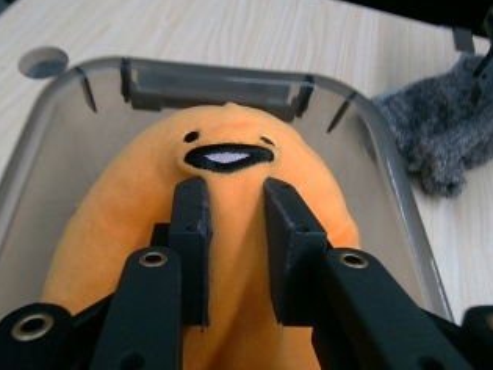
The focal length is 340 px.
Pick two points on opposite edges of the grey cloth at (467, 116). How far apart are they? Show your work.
True size ≈ 9.4 cm
Opposite edges: (446, 72), (489, 161)
Apparent size = sqrt((489 - 446)^2 + (161 - 72)^2) = 99 px
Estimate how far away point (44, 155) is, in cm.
14.7
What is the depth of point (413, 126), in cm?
30.1
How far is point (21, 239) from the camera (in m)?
0.130
